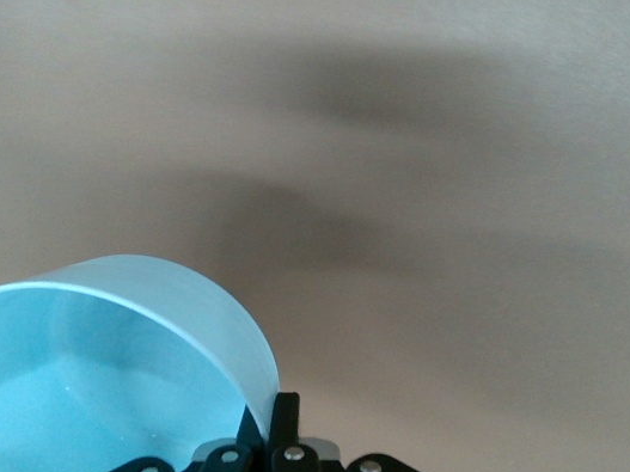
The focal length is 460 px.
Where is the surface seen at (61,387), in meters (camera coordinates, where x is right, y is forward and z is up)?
(-0.099, 0.176, -0.059)

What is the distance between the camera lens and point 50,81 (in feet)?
1.066

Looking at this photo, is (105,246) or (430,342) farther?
(105,246)

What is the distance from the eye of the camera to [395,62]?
0.845 feet

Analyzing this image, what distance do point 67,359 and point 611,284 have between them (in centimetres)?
27.8

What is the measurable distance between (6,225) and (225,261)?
0.206 m

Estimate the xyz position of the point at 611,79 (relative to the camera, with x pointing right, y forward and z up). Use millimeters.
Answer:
(146, 232, 77)

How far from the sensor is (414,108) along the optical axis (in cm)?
26.2

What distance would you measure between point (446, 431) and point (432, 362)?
5.8 centimetres

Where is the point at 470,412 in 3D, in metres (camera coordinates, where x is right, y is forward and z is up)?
(0.106, 0.314, -0.121)

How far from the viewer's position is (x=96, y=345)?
180mm

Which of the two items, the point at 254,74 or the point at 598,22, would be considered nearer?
the point at 598,22

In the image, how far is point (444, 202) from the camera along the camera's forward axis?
27.3cm

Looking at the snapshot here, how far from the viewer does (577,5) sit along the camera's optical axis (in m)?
0.226

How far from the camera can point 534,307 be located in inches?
10.94

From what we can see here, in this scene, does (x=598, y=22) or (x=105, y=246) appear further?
(x=105, y=246)

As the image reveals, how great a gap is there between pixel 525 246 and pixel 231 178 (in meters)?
0.187

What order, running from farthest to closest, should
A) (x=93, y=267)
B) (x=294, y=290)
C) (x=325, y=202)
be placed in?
(x=294, y=290) > (x=325, y=202) > (x=93, y=267)

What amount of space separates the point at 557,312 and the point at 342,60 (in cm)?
19.4

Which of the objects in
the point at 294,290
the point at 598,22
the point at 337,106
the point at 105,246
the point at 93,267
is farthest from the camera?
the point at 105,246

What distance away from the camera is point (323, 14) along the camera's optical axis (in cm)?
26.0

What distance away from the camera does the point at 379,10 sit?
251 mm

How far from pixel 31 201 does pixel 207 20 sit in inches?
8.34
